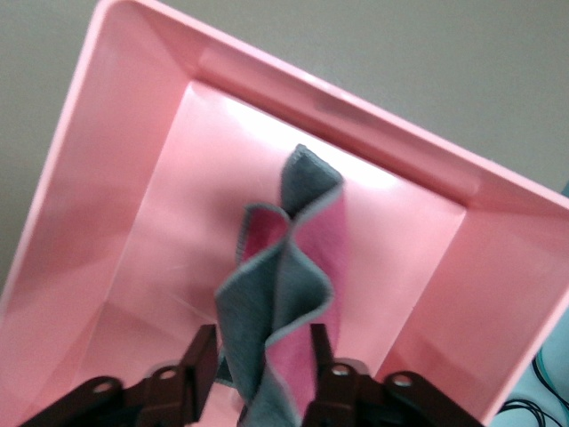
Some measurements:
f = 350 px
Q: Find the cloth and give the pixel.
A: column 276, row 285
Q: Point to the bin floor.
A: column 179, row 268
